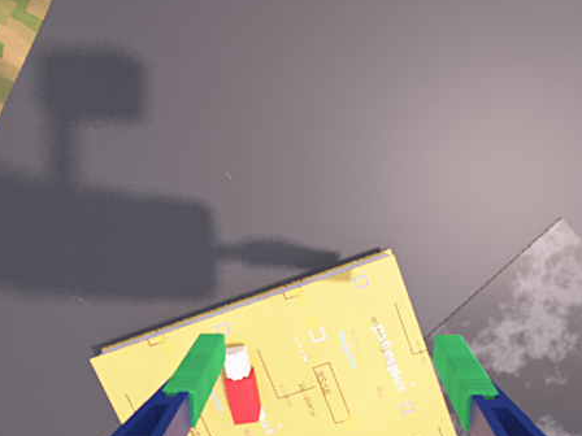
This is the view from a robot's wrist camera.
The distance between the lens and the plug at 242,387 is 22.1 cm.
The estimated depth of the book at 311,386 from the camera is 23.1 cm.
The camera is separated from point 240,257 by 23.3 cm.
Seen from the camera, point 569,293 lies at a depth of 21.8 cm.
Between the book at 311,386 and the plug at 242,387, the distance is 4.1 cm.
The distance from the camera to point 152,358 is 23.6 cm.
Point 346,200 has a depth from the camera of 22.0 cm.
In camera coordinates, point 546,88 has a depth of 19.6 cm.
